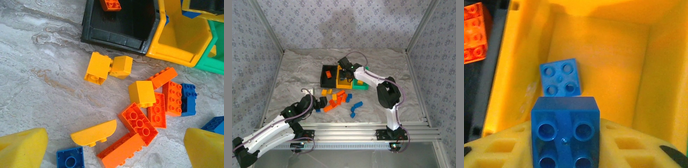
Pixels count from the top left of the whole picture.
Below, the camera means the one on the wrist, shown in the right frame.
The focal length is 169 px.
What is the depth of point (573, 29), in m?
0.182
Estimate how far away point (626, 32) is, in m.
0.172
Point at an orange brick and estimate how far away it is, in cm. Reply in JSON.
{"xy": [471, 33], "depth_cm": 18.4}
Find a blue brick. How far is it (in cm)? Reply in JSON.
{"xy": [565, 134], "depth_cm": 7.6}
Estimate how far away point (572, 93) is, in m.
0.139
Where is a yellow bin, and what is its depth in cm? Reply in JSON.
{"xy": [666, 68], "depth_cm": 11.1}
